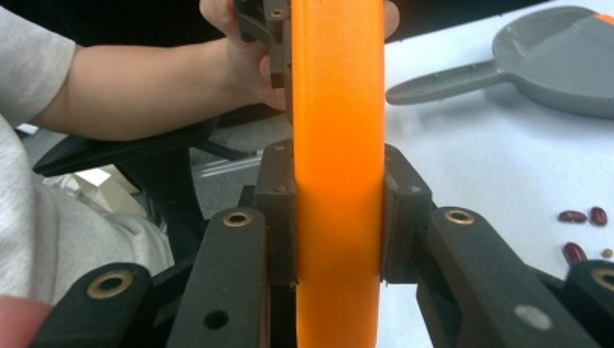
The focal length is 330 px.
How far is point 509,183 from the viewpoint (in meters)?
0.24

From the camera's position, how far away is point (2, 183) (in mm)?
231

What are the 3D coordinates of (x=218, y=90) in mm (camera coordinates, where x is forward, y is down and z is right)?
(296, -75, -80)

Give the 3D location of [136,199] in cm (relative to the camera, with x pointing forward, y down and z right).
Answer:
(127.9, 10.1, -66.6)

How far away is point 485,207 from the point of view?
0.775ft

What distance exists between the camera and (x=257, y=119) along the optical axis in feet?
5.00

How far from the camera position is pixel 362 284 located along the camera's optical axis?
0.285 feet

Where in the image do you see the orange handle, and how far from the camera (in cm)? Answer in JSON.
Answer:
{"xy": [336, 142], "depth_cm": 7.9}

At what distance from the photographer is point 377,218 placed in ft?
0.28

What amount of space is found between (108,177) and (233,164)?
46.5cm

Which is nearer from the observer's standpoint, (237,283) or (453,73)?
(237,283)

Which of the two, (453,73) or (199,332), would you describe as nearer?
(199,332)

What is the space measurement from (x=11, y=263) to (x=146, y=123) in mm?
173

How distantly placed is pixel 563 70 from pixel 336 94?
33.2cm

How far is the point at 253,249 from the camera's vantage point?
0.206ft

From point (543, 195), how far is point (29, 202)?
37.3cm

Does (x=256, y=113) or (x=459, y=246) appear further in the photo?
(x=256, y=113)

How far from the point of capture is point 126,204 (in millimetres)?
1212
